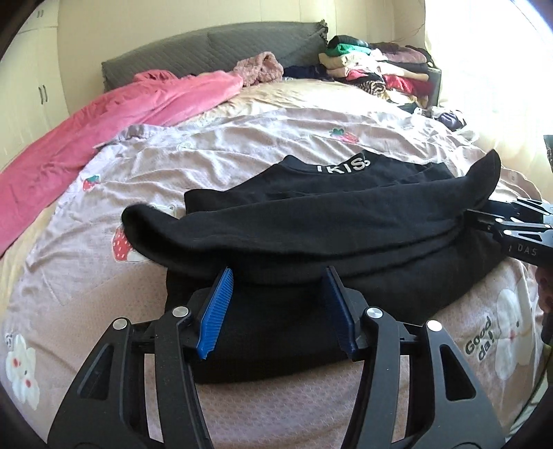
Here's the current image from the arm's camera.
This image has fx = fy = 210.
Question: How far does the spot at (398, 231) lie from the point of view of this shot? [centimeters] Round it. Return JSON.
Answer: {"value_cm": 16}

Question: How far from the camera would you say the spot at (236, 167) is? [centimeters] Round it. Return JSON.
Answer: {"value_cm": 30}

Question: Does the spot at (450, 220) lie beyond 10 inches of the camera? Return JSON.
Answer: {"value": false}

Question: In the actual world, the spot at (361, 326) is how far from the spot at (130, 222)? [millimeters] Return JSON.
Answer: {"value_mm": 145}

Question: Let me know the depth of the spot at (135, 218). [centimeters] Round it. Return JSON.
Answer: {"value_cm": 12}

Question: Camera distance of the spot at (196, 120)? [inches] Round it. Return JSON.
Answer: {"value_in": 25}

